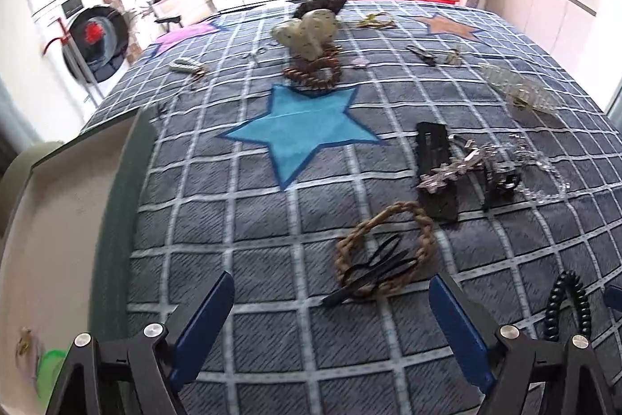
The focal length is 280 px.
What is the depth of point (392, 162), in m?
0.19
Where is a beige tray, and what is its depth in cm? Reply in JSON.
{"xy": [97, 162], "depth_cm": 20.9}
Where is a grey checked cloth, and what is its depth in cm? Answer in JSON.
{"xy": [300, 386], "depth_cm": 11.4}
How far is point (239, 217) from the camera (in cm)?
17.1
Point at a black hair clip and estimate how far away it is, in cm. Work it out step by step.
Location: (385, 265)
Edges: (322, 305), (405, 250)
Span in pixels = sqrt((405 - 322)**2 + (305 - 250)**2) = 100 px
Real span ~ 5.4 cm
Distance = focal length * real span / span in pixels = 280 * 5.4 / 100 = 15.1 cm
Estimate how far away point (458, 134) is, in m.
0.21
